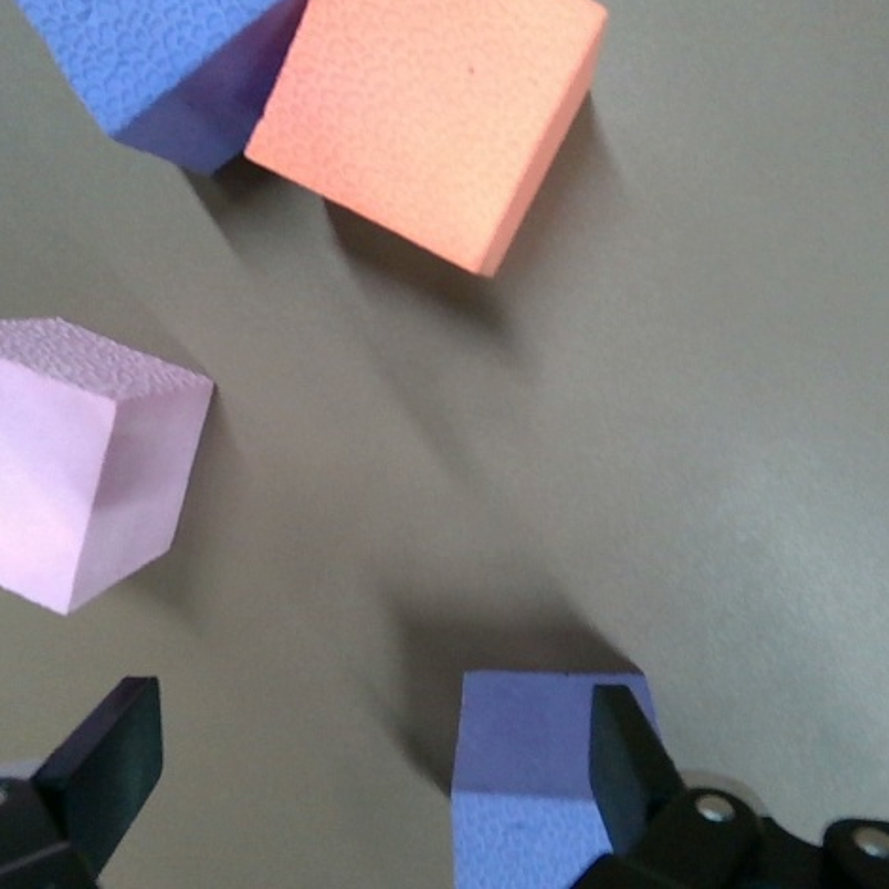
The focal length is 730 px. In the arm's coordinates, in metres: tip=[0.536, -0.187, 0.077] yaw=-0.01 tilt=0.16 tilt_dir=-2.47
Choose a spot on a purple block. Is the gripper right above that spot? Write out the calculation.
Purple block: at (531, 776)
Going straight down, the gripper lands at: (424, 581)
Gap right in the image ≈ 0.035 m
Gap up in the image ≈ -0.034 m
Image right, in the arm's axes = (cos(yaw), sin(yaw)) = (cos(-0.01), sin(-0.01)) = (1.000, -0.010)
Image up, in the arm's axes = (-sin(yaw), cos(yaw)) = (0.010, 1.000)
Move = gap right × image right + gap up × image up = 0.035 × (1.000, -0.010) + (-0.034) × (0.010, 1.000) = (0.035, -0.034) m
New position = tip + move = (0.536, -0.187) + (0.035, -0.034) = (0.571, -0.221) m
Length of the move = √(0.035² + (-0.034)²) = 0.049 m
Lined up (within 0.02 m)? 0.049 ≥ 0.02, so no
